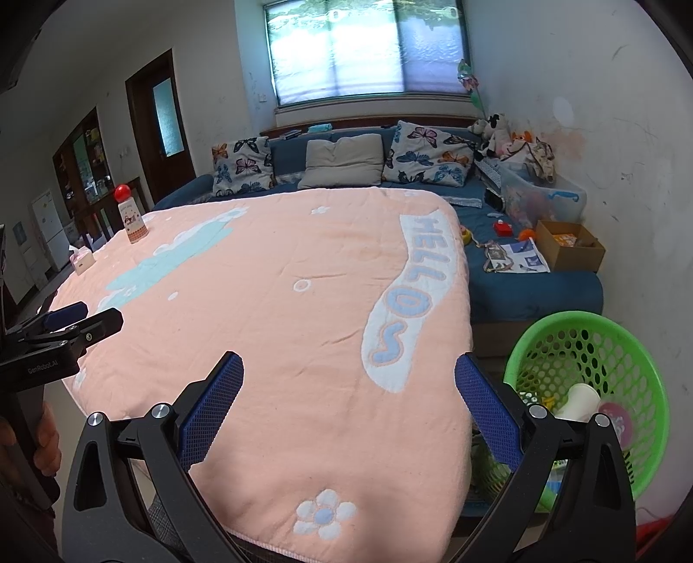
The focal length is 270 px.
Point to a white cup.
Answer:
[578,400]

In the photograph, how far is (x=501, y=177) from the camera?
3.739 feet

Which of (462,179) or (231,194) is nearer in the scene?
(462,179)

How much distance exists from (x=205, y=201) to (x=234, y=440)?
2275 mm

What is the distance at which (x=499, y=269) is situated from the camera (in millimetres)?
820

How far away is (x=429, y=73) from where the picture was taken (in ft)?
6.476

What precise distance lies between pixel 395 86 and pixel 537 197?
6.803ft

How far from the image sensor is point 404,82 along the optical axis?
209.3 centimetres

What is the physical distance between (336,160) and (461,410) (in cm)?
189.3

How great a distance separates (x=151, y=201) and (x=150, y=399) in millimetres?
3417

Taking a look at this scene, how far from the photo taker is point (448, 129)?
65.90 inches

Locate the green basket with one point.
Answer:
(607,346)

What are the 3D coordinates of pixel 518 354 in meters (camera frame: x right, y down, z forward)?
(0.175, 0.078, 0.229)

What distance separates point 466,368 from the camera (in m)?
0.100

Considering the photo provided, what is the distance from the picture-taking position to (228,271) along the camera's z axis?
1.377 feet

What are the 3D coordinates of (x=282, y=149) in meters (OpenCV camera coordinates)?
(-0.535, -1.044, 1.925)

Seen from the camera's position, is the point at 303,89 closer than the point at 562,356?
No

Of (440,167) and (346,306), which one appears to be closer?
(346,306)

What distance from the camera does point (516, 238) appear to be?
95.0cm
